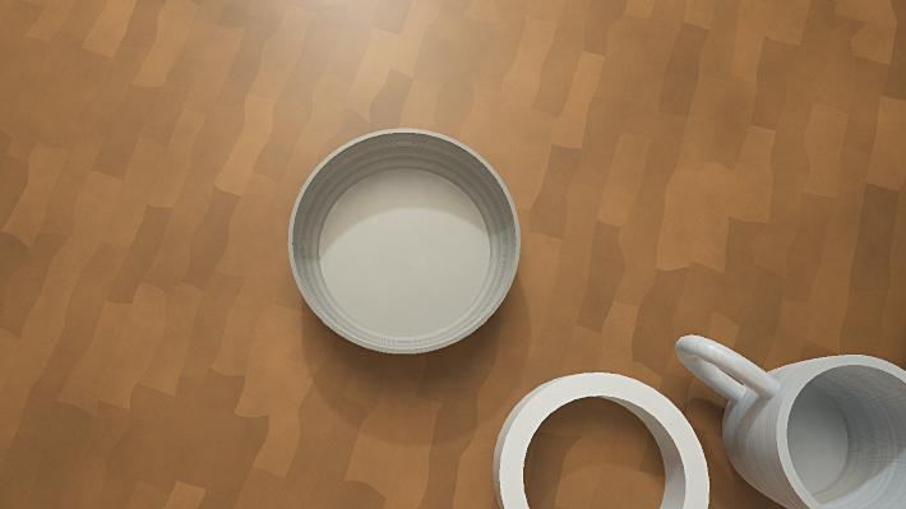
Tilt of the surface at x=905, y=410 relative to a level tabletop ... 88 deg
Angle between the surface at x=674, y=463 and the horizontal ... 90 deg
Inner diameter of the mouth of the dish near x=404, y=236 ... 11 centimeters
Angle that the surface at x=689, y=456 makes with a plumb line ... 89 deg
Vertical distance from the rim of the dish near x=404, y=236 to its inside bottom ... 3 centimeters
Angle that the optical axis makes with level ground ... 77 deg
